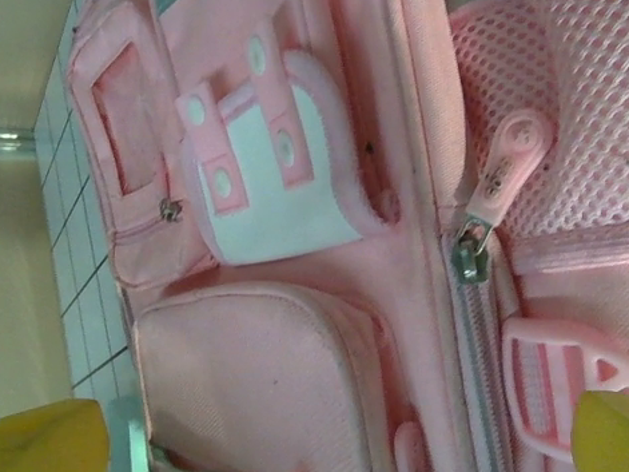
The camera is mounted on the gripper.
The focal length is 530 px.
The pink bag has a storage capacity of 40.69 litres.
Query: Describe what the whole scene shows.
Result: A pink bag with pockets, zippers and mesh fills most of the view, and a white flap with two snap straps sits near the top. On the left there is a pale tiled surface with dark lines. Yellow gripper tips show in the two bottom corners.
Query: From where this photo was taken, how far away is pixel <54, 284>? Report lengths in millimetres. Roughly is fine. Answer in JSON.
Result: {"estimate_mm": 793}
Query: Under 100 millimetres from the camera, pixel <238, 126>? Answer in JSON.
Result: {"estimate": false}
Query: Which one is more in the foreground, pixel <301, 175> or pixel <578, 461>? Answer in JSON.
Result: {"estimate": "pixel <578, 461>"}
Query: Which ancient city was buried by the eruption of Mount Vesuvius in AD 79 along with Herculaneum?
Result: Pompeii was buried along with Herculaneum.
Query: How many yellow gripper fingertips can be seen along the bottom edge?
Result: There are two yellow fingertips, one in each bottom corner.
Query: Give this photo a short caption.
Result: Close-up of a pink backpack
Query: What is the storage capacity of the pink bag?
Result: The pink bag's storage capacity is 40.69 litres.
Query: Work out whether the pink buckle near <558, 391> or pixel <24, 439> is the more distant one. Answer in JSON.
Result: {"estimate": "pink buckle near <558, 391>"}
